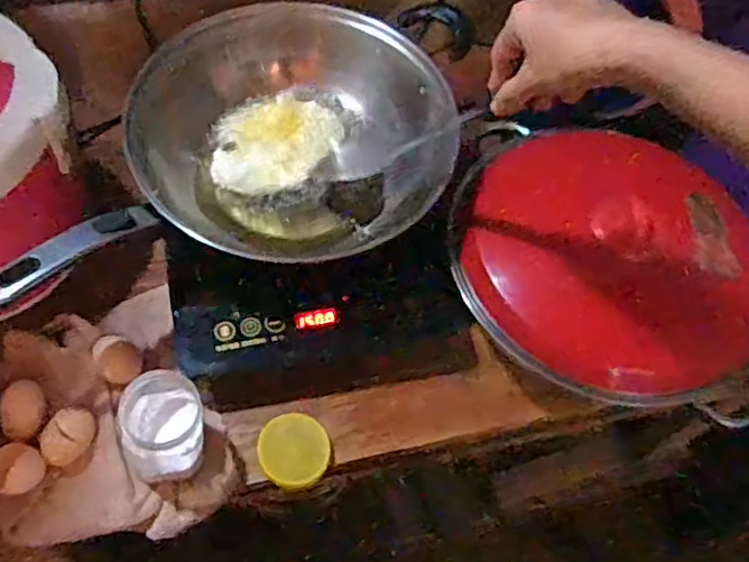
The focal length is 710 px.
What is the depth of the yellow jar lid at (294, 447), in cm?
67.6
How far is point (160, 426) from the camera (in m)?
0.609
